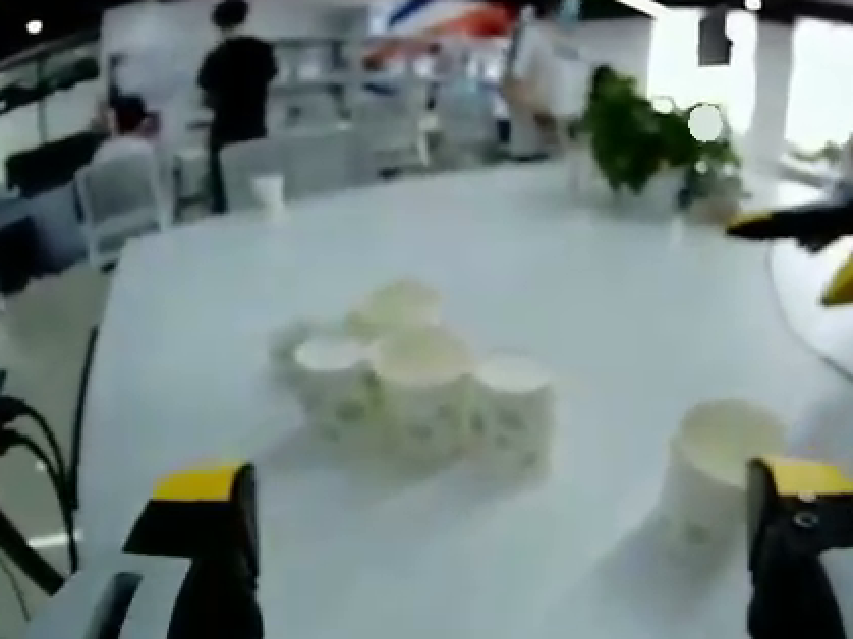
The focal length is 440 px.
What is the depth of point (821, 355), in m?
0.413
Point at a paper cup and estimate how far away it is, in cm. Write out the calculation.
Pixel: (420, 363)
Edges: (381, 393), (467, 393)
Size in the image = 467 - 381 = 86 px
Real size: about 5.6 cm
Depth = focal length * real size / size in the image = 440 * 5.6 / 86 = 28.7 cm
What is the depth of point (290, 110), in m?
4.287
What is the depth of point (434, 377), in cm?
26.9
